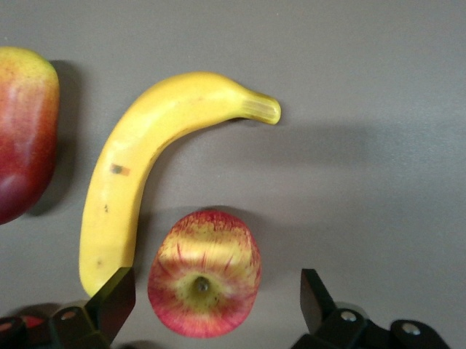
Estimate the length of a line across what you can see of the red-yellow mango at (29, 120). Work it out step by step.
Real span ≈ 10.3 cm
Opposite edges: (29, 51), (29, 208)
Span in pixels = 208 - 51 = 157 px
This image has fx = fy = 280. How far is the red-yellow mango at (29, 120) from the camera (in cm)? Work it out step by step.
Depth = focal length * real span / span in pixels = 280 * 10.3 / 157 = 18.4 cm
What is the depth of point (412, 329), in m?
0.095
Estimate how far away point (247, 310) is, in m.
0.160
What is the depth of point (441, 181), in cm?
20.6
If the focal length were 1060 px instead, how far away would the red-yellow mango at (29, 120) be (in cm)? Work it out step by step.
Depth = focal length * real span / span in pixels = 1060 * 10.3 / 157 = 69.5 cm
